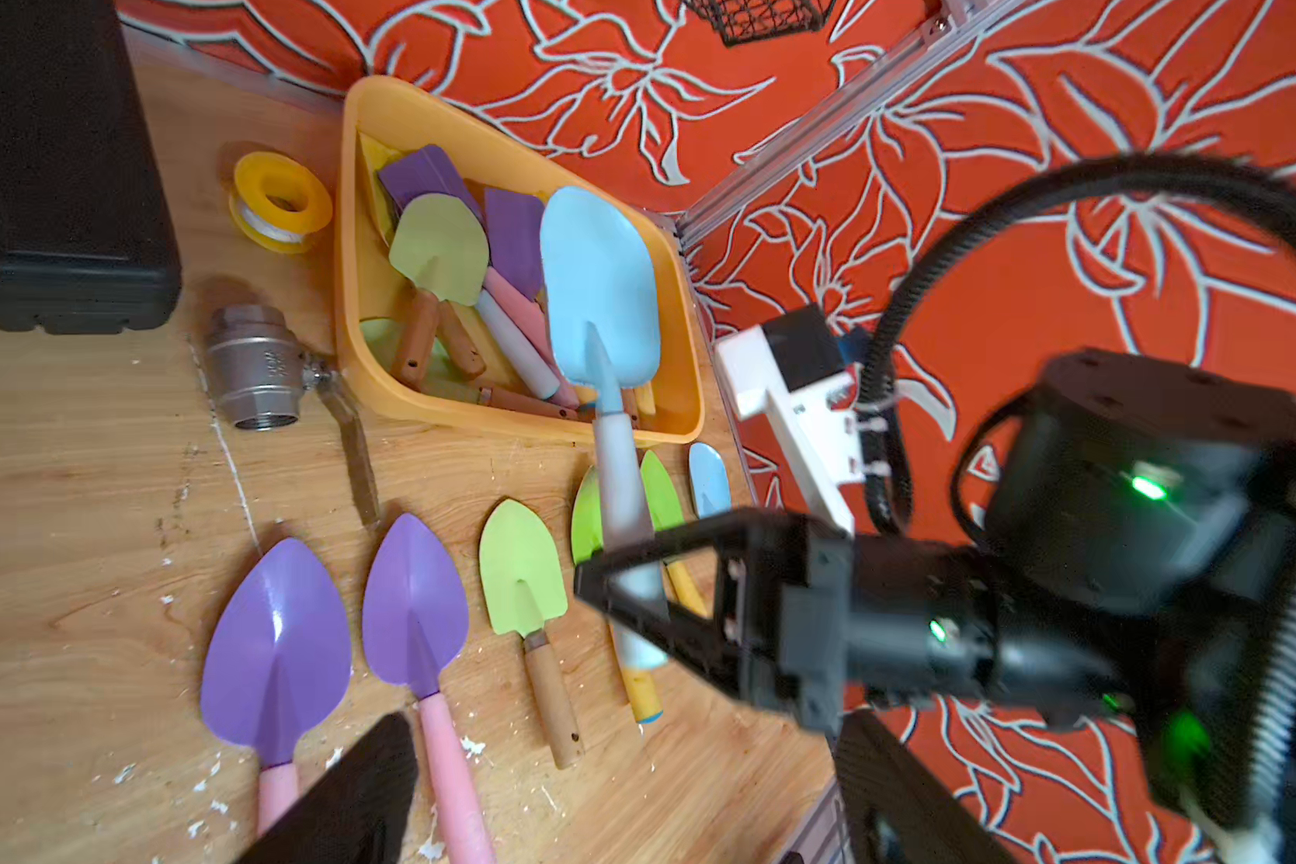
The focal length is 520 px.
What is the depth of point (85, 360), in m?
0.280
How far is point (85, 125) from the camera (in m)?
0.256
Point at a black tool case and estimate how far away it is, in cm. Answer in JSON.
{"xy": [12, 153], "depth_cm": 23.4}
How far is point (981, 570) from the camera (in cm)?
19.7
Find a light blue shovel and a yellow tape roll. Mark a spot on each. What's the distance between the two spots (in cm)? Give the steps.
Light blue shovel: at (597, 289), depth ≈ 25.2 cm
Yellow tape roll: at (281, 203), depth ≈ 37.3 cm
Difference across the image ≈ 24.9 cm
Depth difference = 37.3 − 25.2 = 12.1 cm
Straight-line distance = √(difference across the image² + depth difference²) = √(24.9² + 12.1²) = 27.7 cm
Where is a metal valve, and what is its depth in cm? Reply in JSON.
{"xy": [255, 366], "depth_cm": 29.8}
